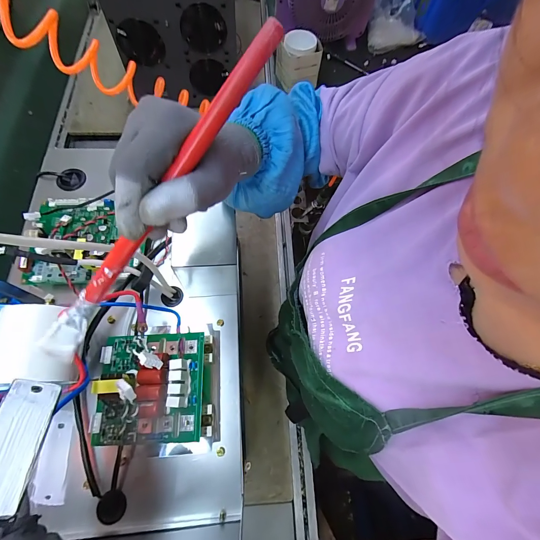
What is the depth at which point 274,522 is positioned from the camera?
55.0 centimetres

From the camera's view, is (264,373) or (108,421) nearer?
(108,421)

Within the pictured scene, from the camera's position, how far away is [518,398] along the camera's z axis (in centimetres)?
15.0

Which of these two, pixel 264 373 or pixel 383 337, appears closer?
pixel 383 337

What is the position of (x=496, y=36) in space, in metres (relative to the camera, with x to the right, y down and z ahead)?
(0.149, -0.154, 0.192)

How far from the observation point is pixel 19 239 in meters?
0.219

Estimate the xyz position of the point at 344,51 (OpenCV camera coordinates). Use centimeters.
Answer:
(25.9, -75.7, 101.1)

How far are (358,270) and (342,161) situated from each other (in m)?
0.140

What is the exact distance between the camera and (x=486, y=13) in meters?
0.978

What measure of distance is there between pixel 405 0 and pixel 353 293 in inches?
50.57

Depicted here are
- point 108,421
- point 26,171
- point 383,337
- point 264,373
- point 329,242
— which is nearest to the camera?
point 383,337

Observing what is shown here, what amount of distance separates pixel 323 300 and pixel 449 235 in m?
0.116

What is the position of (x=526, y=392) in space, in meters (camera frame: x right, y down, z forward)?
(0.130, 0.062, 0.149)

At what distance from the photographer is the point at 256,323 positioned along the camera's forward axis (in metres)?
0.680

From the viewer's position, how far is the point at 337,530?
814 mm

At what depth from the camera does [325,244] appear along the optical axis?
286 mm

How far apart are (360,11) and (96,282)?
3.935 feet

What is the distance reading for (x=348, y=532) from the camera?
0.811 m

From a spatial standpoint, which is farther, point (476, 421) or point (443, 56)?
point (443, 56)

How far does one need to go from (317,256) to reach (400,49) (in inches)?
44.18

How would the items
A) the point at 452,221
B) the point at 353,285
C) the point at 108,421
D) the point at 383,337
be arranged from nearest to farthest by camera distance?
the point at 452,221 → the point at 383,337 → the point at 353,285 → the point at 108,421

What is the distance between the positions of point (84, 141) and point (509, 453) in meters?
1.048

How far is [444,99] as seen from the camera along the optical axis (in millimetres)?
205
